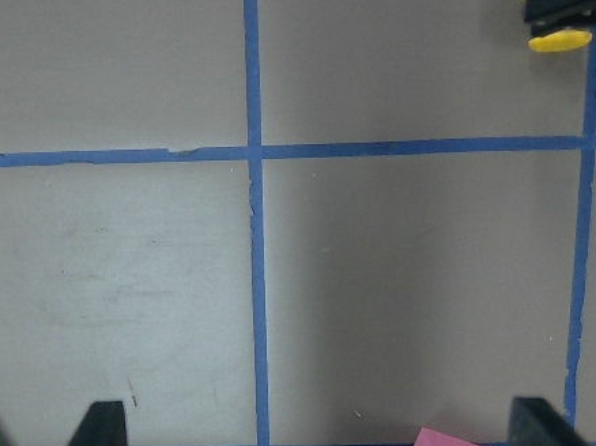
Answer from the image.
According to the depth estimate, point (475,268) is 48.0 cm from the camera.
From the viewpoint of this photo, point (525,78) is 46.1 cm away.
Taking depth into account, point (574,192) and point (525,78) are 9.0 cm apart.
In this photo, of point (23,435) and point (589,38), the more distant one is point (23,435).
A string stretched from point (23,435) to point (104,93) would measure 28.2 cm.
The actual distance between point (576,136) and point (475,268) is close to 11.7 cm.
